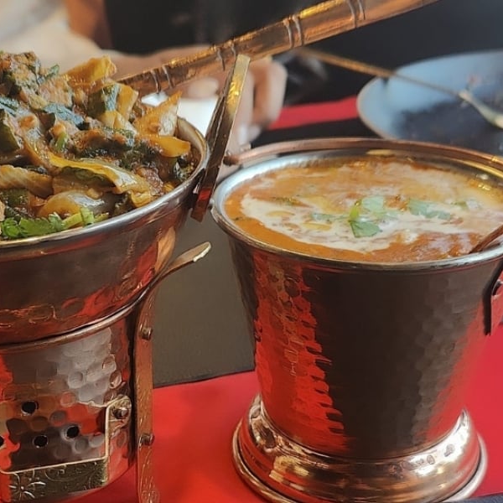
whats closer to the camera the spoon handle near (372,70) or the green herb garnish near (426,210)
Should be the green herb garnish.

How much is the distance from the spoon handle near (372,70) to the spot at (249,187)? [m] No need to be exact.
Straight line: 0.40 meters.

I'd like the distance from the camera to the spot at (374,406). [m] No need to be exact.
That's 0.41 meters.

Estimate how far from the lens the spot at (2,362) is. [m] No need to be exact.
0.37 meters from the camera.

